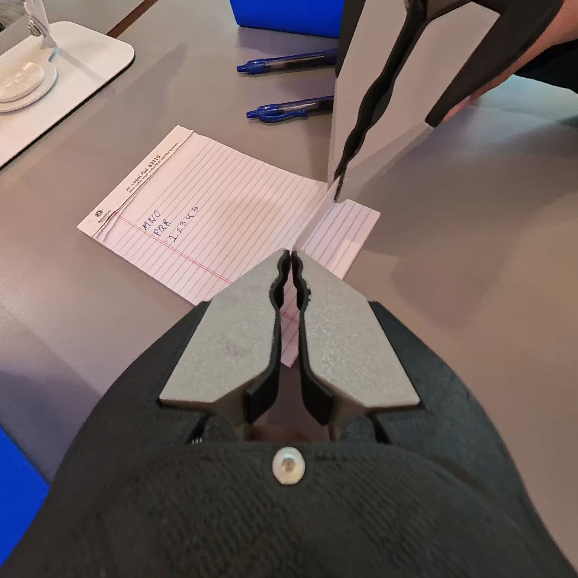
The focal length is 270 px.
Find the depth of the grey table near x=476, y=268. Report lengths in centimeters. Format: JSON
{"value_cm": 17.9}
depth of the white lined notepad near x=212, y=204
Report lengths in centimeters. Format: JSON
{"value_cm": 21.8}
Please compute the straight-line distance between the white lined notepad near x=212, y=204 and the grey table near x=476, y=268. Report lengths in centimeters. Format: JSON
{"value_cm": 19.7}
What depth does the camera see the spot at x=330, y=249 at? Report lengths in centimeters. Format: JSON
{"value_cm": 19.4}
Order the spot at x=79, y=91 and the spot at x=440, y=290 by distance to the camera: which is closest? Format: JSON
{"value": "spot at x=440, y=290"}
